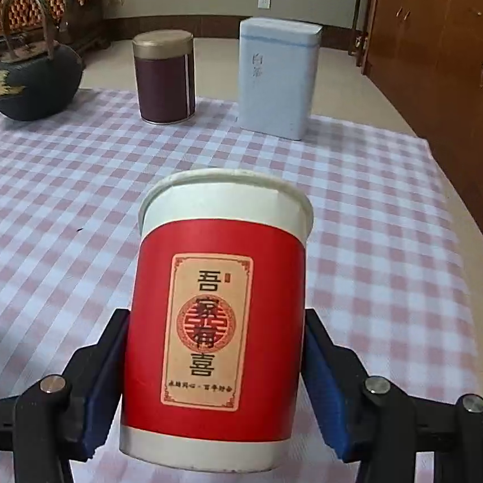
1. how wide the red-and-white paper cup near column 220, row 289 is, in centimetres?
5.0 centimetres
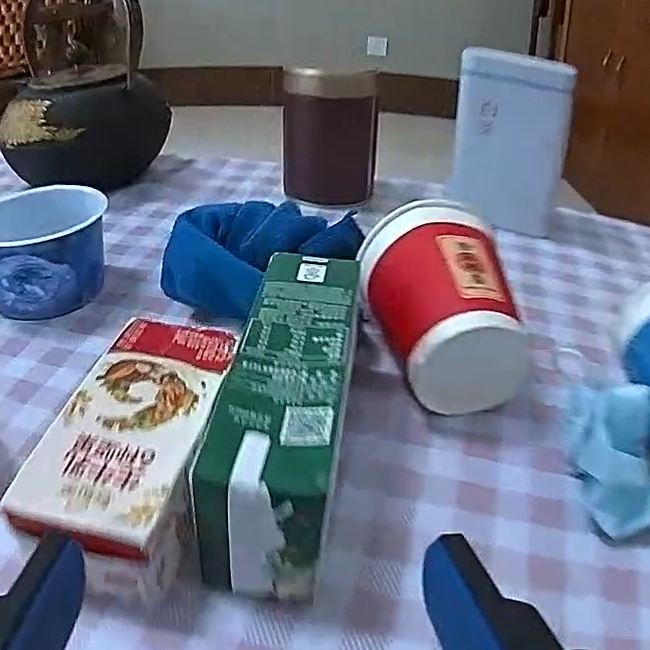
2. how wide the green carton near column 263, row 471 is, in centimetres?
3.7 centimetres
